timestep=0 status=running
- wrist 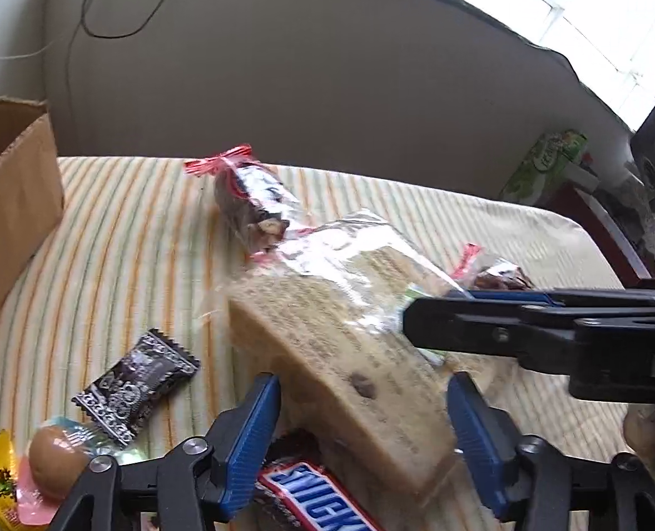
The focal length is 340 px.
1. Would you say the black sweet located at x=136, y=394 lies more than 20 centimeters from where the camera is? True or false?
false
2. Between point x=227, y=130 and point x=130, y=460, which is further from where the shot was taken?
Point x=227, y=130 is further away.
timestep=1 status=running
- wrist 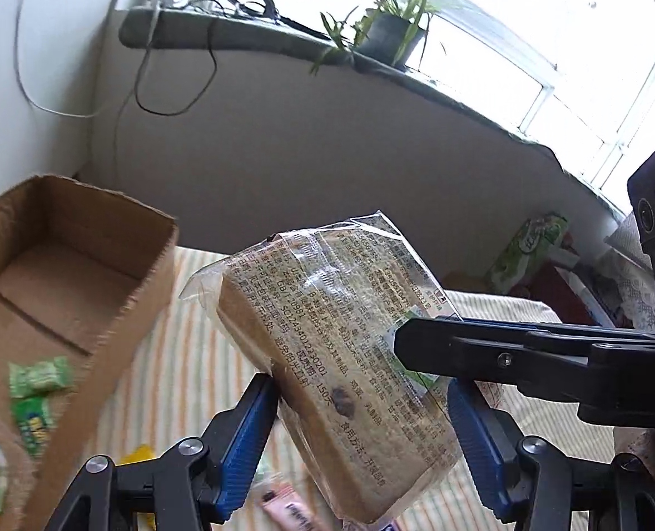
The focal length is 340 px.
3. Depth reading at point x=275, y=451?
Estimated at 18.9 centimeters.
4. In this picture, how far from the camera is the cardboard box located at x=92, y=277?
It's about 22.8 centimeters away.
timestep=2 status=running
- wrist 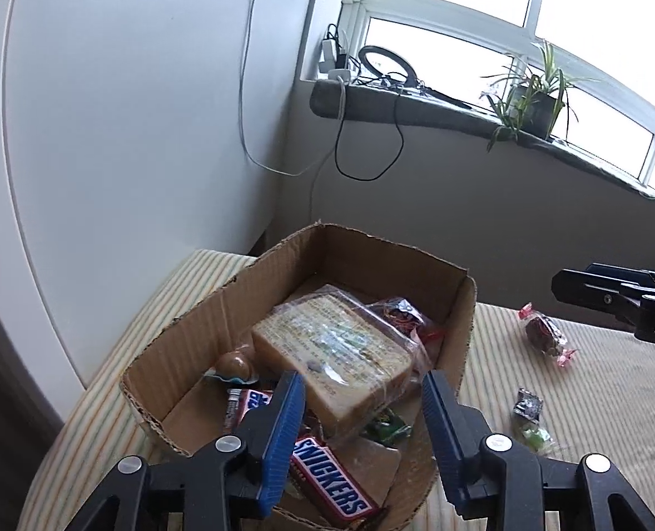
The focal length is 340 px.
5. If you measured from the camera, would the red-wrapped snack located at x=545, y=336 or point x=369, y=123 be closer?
Should be the red-wrapped snack located at x=545, y=336.
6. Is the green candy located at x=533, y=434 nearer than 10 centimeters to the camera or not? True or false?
false
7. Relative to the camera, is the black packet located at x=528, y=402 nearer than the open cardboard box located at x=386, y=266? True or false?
true
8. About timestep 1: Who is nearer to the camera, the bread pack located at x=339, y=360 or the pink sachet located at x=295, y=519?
the bread pack
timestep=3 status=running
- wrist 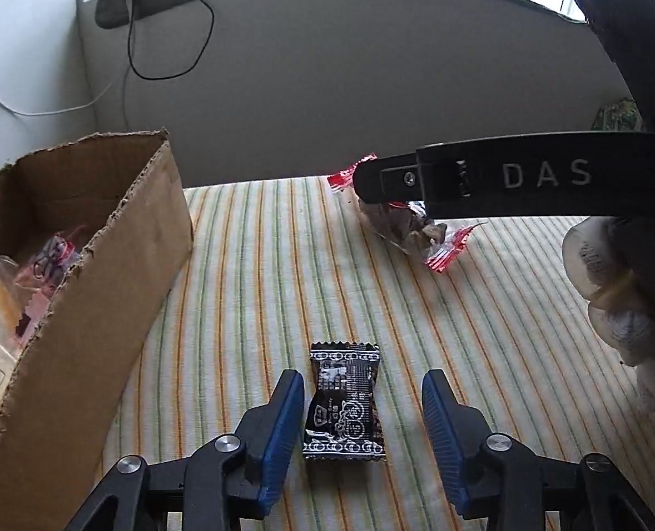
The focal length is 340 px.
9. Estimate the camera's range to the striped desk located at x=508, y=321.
Roughly 15.2 centimeters from the viewpoint.
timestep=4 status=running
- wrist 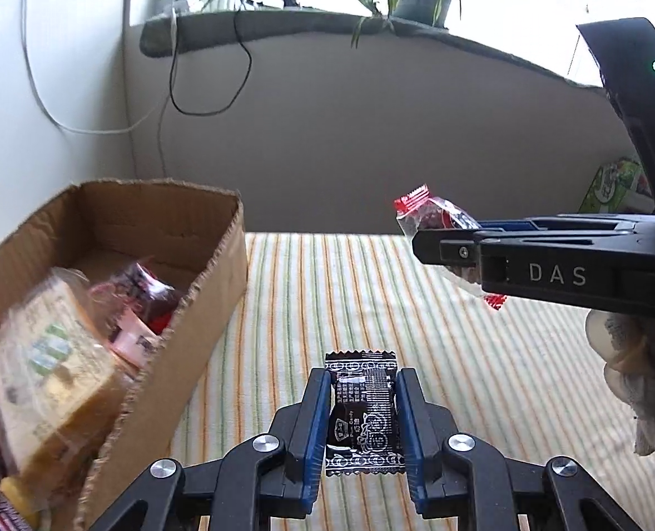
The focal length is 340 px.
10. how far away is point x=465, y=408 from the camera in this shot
Point x=465, y=408 sits about 17.1 centimeters away.
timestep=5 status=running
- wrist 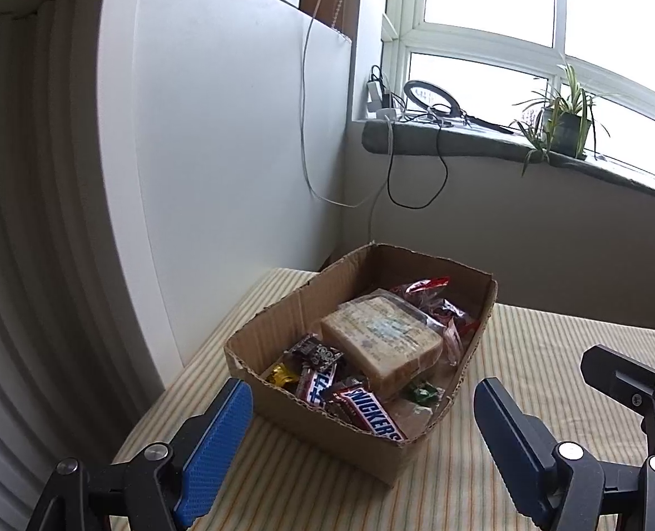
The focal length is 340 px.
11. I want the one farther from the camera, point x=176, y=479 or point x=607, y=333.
Point x=607, y=333, by depth.
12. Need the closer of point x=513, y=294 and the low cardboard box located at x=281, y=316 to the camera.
The nearer one is the low cardboard box located at x=281, y=316.
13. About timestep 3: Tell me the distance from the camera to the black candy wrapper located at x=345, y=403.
Estimated at 11.5 centimeters.
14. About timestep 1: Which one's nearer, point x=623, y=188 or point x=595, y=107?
I'd say point x=595, y=107.
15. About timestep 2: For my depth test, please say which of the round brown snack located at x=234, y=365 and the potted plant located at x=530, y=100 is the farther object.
That's the potted plant.
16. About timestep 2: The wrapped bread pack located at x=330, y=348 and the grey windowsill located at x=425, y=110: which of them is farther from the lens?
The grey windowsill is the farther one.
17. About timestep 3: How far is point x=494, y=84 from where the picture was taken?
The camera is 55.0 centimeters from point x=494, y=84.
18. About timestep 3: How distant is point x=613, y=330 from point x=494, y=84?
My estimate is 63.7 centimeters.
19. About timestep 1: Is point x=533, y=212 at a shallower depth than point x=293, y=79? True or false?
false
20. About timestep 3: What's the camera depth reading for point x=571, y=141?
Close to 5.8 centimeters.
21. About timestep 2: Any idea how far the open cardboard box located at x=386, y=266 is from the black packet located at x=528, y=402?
I get 19.0 centimeters.
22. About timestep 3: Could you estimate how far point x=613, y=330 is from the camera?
It's 9.2 centimeters away.
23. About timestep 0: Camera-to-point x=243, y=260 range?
I'd estimate 17.4 centimeters.
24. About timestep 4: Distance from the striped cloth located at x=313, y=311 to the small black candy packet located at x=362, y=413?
Straight line: 11.6 centimeters.
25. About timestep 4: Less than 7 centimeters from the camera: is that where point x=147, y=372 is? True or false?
false
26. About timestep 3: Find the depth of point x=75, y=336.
Its depth is about 8.4 centimeters.
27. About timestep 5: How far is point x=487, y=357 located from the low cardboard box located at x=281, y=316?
Estimated: 22.2 centimeters.
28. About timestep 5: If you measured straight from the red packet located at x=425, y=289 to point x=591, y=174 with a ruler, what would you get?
63.0 centimeters or so.
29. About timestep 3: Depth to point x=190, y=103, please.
The depth is 51.2 centimeters.
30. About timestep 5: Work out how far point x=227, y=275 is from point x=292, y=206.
approx 20.4 centimeters
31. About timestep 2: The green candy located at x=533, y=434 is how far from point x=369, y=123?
Best guess: 62.7 centimeters.
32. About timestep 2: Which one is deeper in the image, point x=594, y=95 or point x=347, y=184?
It would be point x=594, y=95.
